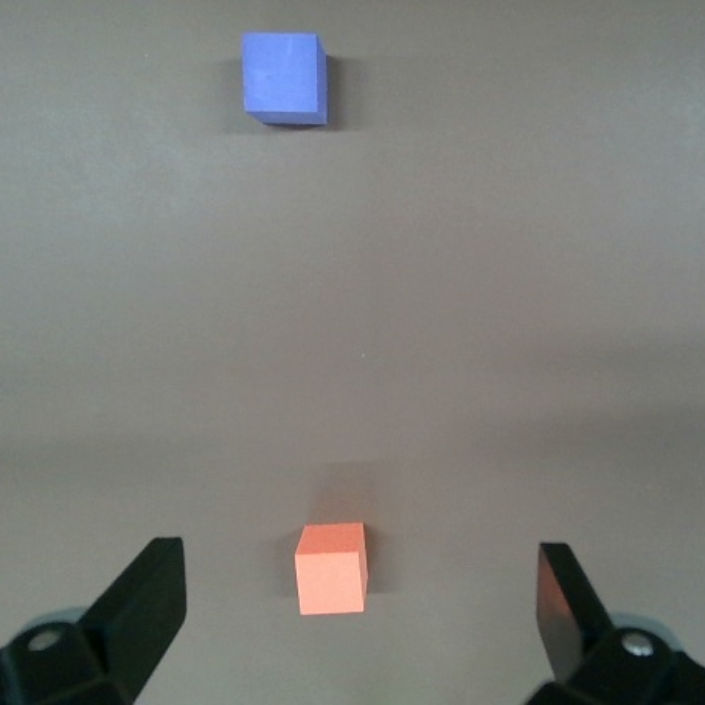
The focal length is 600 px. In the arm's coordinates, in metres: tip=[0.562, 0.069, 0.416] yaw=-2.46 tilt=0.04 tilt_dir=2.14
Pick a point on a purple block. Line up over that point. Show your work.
Purple block: at (286, 78)
Going straight down, the gripper lands at: (392, 329)
Gap right in the picture ≈ -0.078 m
Gap up in the picture ≈ 0.212 m
Picture right, in the arm's axes = (cos(yaw), sin(yaw)) = (cos(-2.46), sin(-2.46)) = (-0.777, -0.630)
Picture up, in the arm's axes = (-sin(yaw), cos(yaw)) = (0.630, -0.777)
Move = gap right * picture right + gap up * picture up = -0.078 * (-0.777, -0.630) + 0.212 * (0.630, -0.777) = (0.194, -0.116) m
Goal = tip + move = (0.562, 0.069) + (0.194, -0.116) = (0.756, -0.047) m
Distance to move = sqrt(0.194^2 + (-0.116)^2) = 0.226 m
Lined up before the move (within 0.02 m)? 0.226 >= 0.02, so no
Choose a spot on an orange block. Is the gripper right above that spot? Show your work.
Orange block: at (333, 570)
Going straight down, the gripper lands at: (392, 329)
Gap right in the picture ≈ -0.058 m
Gap up in the picture ≈ -0.219 m
Picture right, in the arm's axes = (cos(yaw), sin(yaw)) = (cos(-2.46), sin(-2.46)) = (-0.777, -0.630)
Picture up, in the arm's axes = (-sin(yaw), cos(yaw)) = (0.630, -0.777)
Move = gap right * picture right + gap up * picture up = -0.058 * (-0.777, -0.630) + (-0.219) * (0.630, -0.777) = (-0.093, 0.207) m
Goal = tip + move = (0.562, 0.069) + (-0.093, 0.207) = (0.469, 0.276) m
Distance to move = sqrt((-0.093)^2 + 0.207^2) = 0.227 m
Lined up (within 0.02 m)? 0.227 >= 0.02, so no
